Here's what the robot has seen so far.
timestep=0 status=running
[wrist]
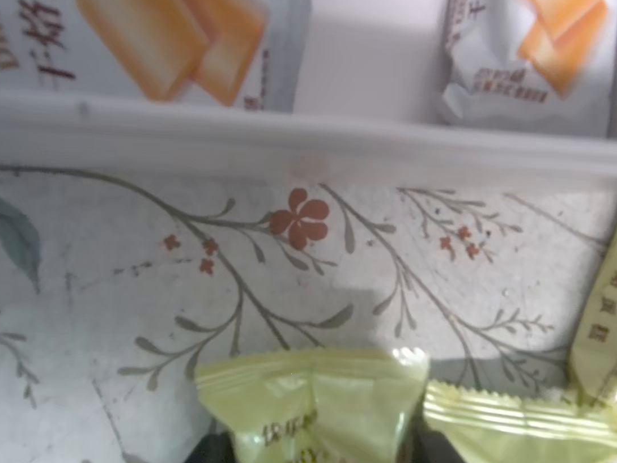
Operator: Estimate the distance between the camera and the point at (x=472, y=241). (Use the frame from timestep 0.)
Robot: 11 cm
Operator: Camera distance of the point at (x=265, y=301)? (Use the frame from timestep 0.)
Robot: 10 cm
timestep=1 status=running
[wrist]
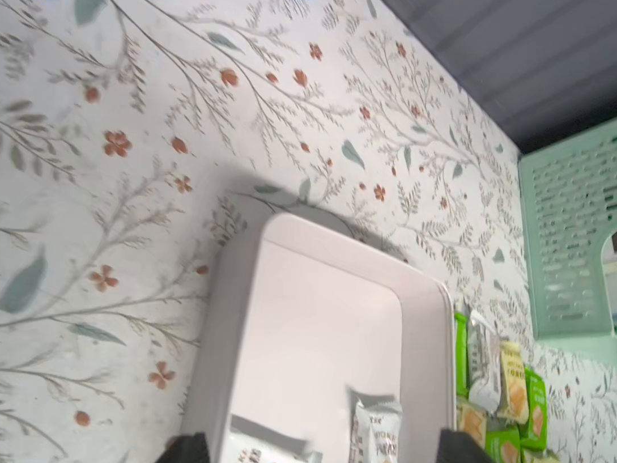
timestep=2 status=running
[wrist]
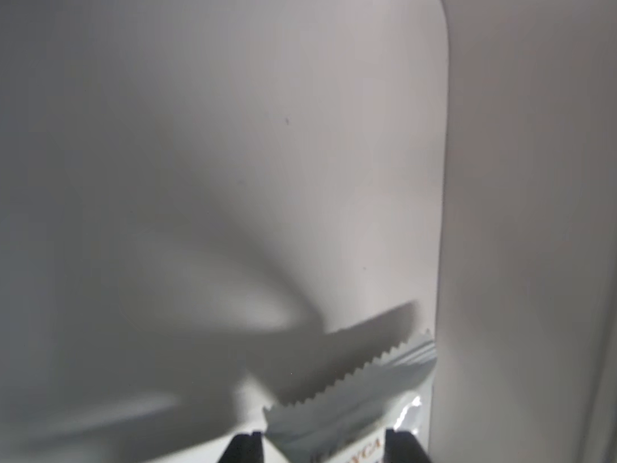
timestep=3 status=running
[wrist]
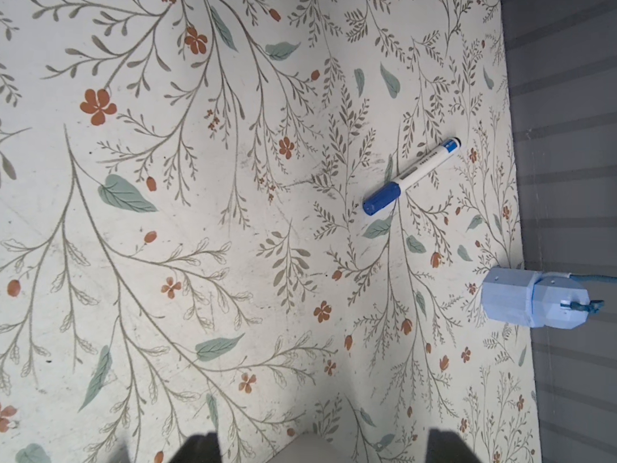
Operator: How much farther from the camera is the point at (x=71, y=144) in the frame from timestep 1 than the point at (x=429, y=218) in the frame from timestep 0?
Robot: 12 cm
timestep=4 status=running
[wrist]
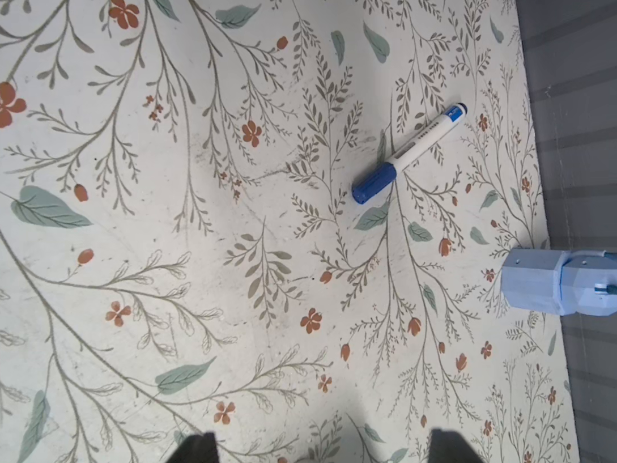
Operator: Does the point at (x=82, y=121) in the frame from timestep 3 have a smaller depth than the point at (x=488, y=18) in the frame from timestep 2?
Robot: no
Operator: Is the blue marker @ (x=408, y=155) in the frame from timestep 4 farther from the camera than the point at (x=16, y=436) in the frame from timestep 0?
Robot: yes
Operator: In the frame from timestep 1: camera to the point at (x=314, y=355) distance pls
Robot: 29 cm
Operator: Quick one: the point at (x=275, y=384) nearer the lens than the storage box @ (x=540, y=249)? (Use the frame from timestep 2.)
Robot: no
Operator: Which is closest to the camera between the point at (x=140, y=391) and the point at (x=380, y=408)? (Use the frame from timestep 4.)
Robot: the point at (x=140, y=391)
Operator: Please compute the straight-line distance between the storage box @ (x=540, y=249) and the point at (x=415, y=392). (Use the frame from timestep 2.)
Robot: 5 cm
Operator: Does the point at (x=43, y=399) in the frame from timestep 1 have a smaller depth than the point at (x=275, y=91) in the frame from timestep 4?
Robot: yes
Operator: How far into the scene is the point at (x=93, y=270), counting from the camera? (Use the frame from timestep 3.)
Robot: 22 cm
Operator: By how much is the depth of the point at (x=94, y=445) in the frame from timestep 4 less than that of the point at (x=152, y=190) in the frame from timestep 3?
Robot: 4 cm
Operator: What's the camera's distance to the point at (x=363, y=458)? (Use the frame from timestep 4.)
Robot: 30 cm
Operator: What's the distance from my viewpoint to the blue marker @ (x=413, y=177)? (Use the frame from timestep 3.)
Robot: 36 cm
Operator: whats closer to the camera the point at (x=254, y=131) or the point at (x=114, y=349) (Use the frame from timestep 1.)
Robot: the point at (x=114, y=349)
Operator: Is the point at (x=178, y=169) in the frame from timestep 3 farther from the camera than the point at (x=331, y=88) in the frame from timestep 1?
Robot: no
